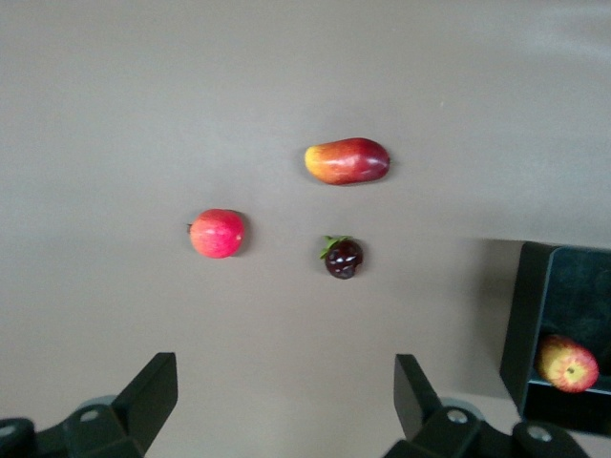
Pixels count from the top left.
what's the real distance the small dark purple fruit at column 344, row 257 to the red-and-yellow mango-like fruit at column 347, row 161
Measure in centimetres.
Around 13.6 centimetres.
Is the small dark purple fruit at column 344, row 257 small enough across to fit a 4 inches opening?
Yes.
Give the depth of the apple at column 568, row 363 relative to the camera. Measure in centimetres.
Around 49.7 centimetres.
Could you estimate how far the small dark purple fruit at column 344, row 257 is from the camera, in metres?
That's 0.539 metres.
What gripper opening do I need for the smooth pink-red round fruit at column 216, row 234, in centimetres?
8.2 centimetres wide.
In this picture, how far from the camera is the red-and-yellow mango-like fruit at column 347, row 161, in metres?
0.513 metres or so.
